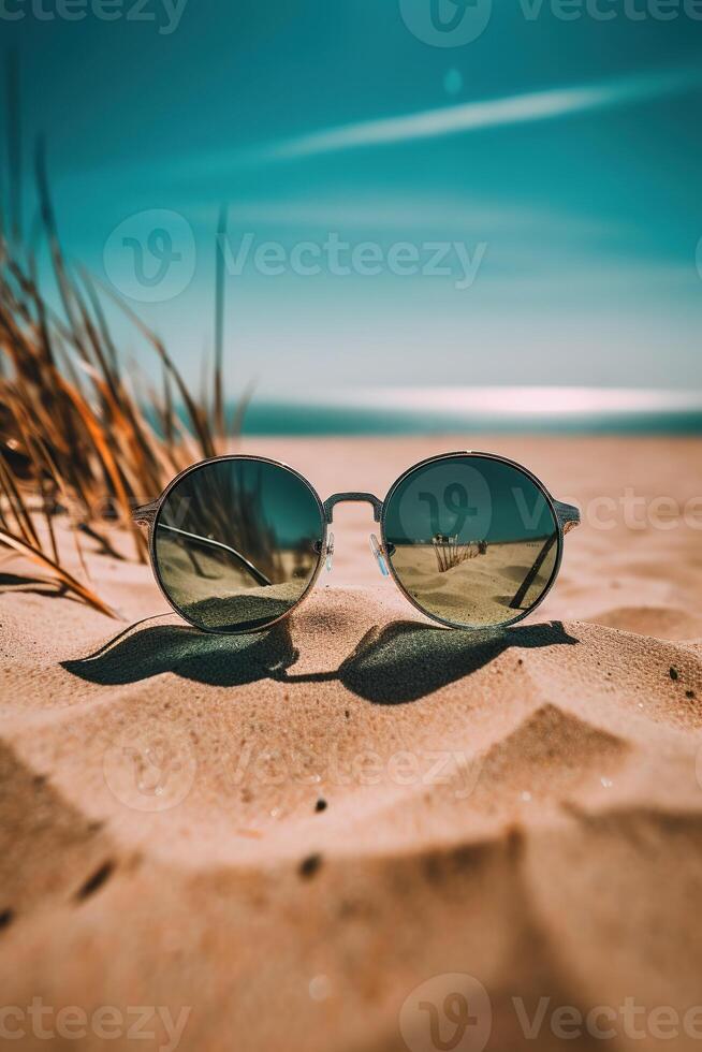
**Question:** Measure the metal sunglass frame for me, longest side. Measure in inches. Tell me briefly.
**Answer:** Estimated 5.4 in.

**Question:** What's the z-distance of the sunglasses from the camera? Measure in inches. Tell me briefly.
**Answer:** That's 8.6 in.

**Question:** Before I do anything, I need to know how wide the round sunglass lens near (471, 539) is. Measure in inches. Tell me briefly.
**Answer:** Maybe 2.1 in.

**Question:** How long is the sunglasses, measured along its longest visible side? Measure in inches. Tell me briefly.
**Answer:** 5.4 in end to end.

